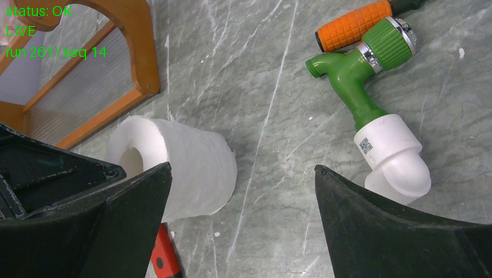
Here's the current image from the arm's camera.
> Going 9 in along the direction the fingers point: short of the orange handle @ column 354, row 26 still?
No.
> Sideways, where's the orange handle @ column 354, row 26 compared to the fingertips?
3.8 in to the right.
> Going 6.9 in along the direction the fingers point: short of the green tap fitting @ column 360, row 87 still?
No.
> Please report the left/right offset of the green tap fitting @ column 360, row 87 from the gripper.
3.8 in to the right.
